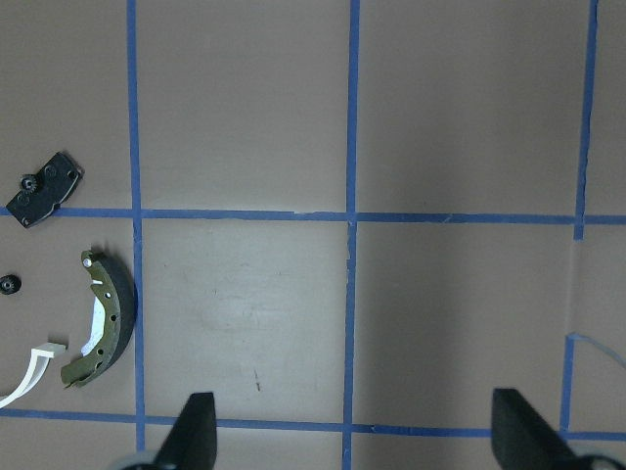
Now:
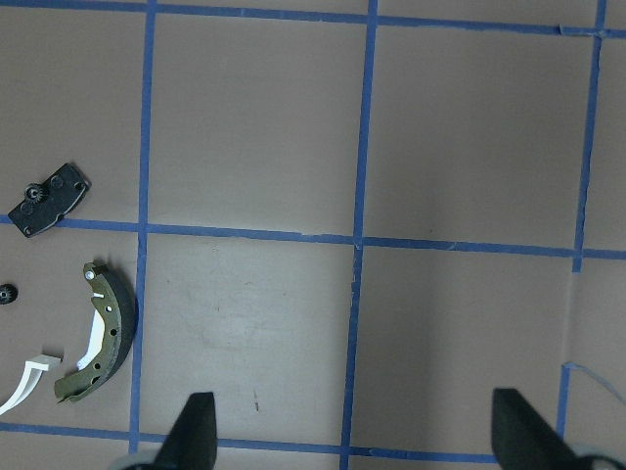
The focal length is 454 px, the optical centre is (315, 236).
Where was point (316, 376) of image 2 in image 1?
[315, 354]
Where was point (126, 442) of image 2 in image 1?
[133, 424]
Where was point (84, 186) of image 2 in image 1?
[77, 174]
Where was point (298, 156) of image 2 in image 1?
[287, 133]
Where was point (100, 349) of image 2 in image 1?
[102, 334]
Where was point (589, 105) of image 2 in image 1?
[587, 64]
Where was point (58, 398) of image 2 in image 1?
[65, 383]
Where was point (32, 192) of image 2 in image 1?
[27, 182]
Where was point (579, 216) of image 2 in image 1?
[580, 182]
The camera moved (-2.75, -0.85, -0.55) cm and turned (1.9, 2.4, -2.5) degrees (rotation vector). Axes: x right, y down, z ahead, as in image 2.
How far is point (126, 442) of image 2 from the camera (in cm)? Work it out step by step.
In image 1: (133, 424)
Lens distortion: small
With the camera's turn undone = (133, 424) rotated by (-1.9, -2.4, 2.5) degrees = (99, 437)
Disparity in x = 99 - 126 = -27 px
Pixels from centre = 99 - 315 = -216 px
Depth = (focal length * move right - pixels from centre * move ahead) / disparity = (454 * (-2.75) - (-216) * (-0.55)) / (-27) = (-1248.5 - 118.8) / (-27) = -1367.3 / (-27) = 50.6 cm
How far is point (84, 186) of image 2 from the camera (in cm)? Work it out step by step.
In image 1: (77, 174)
Lens distortion: small
With the camera's turn undone = (77, 174) rotated by (-1.9, -2.4, 2.5) degrees = (56, 177)
Disparity in x = 56 - 84 = -28 px
Pixels from centre = 56 - 315 = -259 px
Depth = (focal length * move right - pixels from centre * move ahead) / disparity = (454 * (-2.75) - (-259) * (-0.55)) / (-28) = (-1248.5 - 142.45) / (-28) = -1390.95 / (-28) = 49.7 cm
